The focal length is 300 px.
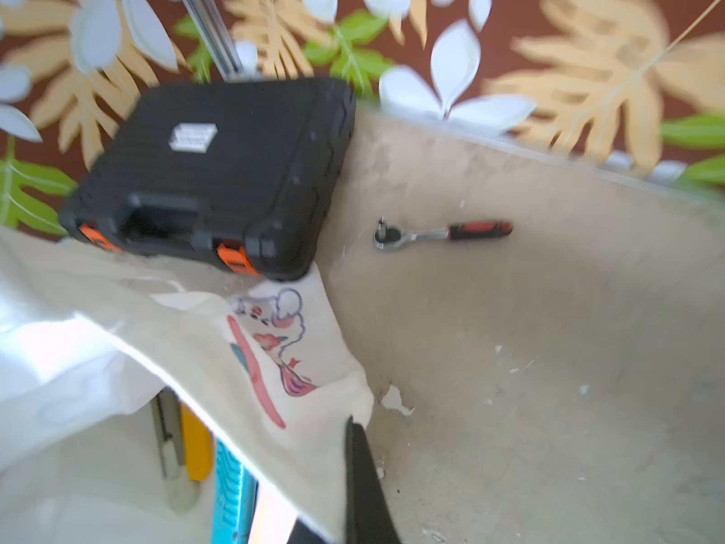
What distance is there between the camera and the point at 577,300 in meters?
0.32

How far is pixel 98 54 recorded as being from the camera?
448 millimetres

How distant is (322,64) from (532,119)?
1.117 feet

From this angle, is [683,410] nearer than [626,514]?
No

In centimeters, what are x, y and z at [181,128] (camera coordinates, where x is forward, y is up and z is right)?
(41.4, 19.0, -25.9)

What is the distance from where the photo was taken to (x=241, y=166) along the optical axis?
36.1 cm

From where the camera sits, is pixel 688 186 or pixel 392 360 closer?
pixel 392 360

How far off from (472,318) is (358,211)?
0.18 meters

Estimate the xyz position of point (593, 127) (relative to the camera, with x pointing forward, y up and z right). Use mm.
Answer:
(383, 159, 270)

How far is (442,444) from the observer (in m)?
0.28

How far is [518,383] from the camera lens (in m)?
0.29

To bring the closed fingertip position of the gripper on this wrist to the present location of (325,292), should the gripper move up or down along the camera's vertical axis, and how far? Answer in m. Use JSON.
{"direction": "up", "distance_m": 0.028}

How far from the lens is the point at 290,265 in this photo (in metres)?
0.32

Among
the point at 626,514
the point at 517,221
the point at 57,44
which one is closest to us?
the point at 626,514

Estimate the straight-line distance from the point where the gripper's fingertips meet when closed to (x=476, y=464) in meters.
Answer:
0.23

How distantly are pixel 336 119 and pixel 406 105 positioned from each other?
0.529 feet

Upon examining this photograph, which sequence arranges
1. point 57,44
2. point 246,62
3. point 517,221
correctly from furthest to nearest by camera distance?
point 246,62 → point 57,44 → point 517,221

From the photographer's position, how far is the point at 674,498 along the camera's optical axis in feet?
0.81

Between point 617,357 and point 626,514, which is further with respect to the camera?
point 617,357

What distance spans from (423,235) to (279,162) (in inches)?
7.38

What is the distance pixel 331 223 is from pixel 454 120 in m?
0.24

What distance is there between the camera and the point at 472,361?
0.31 meters

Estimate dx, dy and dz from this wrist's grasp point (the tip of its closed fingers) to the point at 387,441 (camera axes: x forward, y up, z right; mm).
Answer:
(191, -96, 29)

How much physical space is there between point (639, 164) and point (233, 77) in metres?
0.70

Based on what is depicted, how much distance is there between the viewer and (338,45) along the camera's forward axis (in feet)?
1.56

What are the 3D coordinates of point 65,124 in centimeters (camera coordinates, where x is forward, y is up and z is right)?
(44.5, 21.8, -47.3)

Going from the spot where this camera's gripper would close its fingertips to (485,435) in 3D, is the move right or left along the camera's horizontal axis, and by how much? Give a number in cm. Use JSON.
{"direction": "right", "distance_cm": 11.4}
